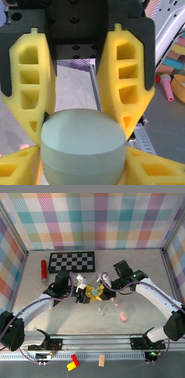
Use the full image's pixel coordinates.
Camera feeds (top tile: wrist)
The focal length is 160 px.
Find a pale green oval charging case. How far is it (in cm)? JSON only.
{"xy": [81, 153], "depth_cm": 6.1}
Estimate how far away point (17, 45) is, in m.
0.084
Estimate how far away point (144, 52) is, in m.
0.084
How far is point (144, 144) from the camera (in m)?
0.436
